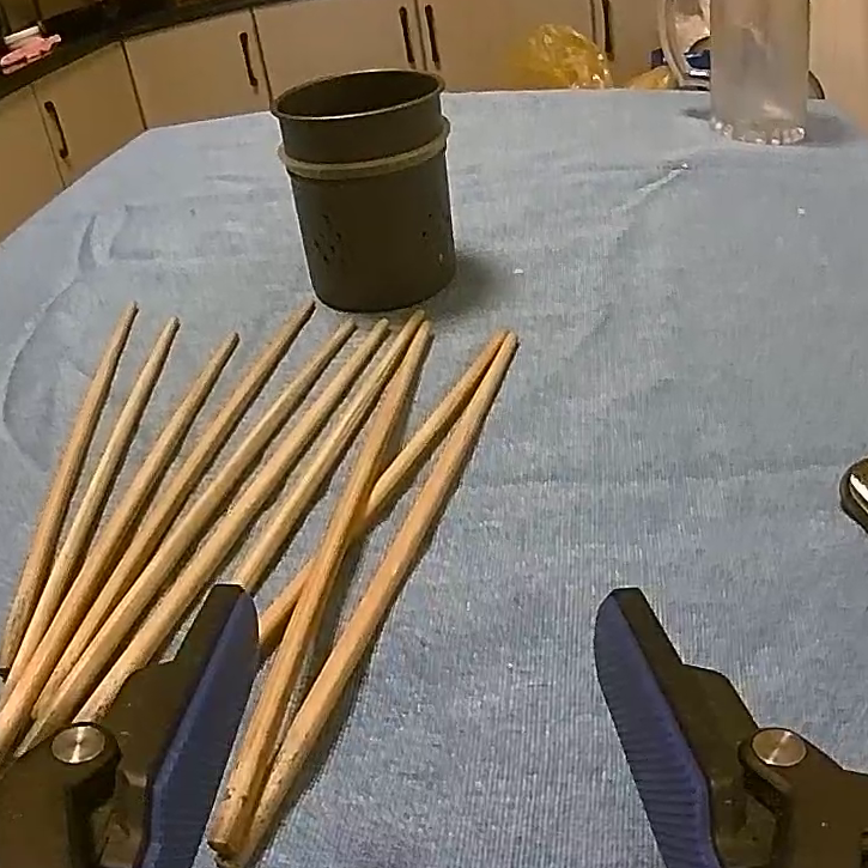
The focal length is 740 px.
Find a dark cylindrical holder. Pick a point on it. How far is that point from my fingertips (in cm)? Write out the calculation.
Where the fingertips would meet: at (430, 612), depth ≈ 12.9 cm
Dark cylindrical holder: at (360, 152), depth ≈ 29.7 cm
Forward = object depth - fingertip depth = 29.7 - 12.9 = 16.8 cm
Right of the fingertips ≈ -2.8 cm
Down from the fingertips ≈ -14.5 cm
Straight-line distance = √(forward² + right² + down²) = √(16.8² + (-2.8)² + (-14.5)²) = 22.4 cm
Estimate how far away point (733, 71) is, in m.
0.472
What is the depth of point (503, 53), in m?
1.405
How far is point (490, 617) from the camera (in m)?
0.206
